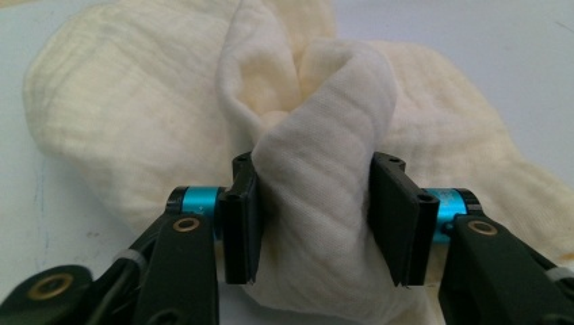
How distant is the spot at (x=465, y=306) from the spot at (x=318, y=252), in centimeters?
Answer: Just about 3.6 cm.
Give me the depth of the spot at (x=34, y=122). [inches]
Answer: The camera is 4.3 in from the spot at (x=34, y=122).
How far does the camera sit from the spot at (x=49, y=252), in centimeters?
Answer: Roughly 10.9 cm.
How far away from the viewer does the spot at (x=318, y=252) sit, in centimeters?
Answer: Depth: 8.1 cm.
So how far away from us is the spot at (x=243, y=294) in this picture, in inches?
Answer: Looks like 3.5 in.
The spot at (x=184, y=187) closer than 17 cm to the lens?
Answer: Yes.
